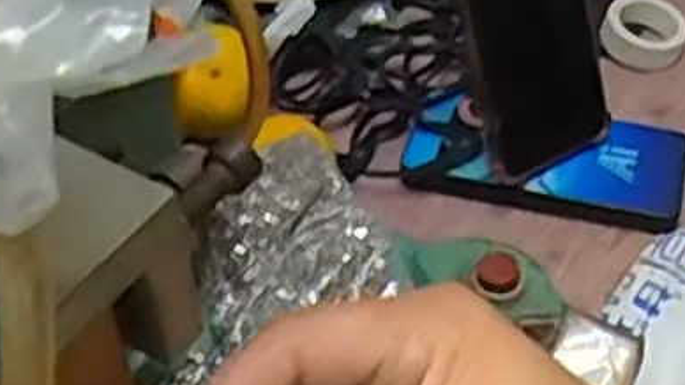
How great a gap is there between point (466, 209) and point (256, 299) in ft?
0.581

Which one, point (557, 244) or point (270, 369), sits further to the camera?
point (557, 244)

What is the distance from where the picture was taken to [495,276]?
46.4cm

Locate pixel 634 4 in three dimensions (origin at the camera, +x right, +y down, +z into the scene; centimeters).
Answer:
(19.3, -12.5, 69.2)

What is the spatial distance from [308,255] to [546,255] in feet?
0.571

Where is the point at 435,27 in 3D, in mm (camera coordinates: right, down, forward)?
(61, -110, 711)

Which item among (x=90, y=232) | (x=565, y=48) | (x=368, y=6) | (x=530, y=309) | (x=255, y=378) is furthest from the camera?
(x=368, y=6)

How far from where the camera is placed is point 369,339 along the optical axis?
255mm

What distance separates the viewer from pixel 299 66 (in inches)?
27.44

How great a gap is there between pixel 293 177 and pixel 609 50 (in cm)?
28.5

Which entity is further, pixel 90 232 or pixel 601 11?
pixel 601 11

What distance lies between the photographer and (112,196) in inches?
8.38

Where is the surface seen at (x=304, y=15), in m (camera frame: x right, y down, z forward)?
(-0.023, -0.109, 0.664)

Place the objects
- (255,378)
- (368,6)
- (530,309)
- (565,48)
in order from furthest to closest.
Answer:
1. (368,6)
2. (565,48)
3. (530,309)
4. (255,378)

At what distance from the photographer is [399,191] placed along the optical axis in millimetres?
617

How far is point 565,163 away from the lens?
0.598 m

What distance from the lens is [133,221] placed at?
0.212 m

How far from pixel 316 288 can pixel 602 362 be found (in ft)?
0.410

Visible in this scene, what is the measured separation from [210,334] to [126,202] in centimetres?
26.2

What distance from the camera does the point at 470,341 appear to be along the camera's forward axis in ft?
0.841

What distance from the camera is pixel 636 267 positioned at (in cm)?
56.2

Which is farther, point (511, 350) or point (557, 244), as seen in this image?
point (557, 244)

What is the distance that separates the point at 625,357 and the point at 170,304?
0.265 metres
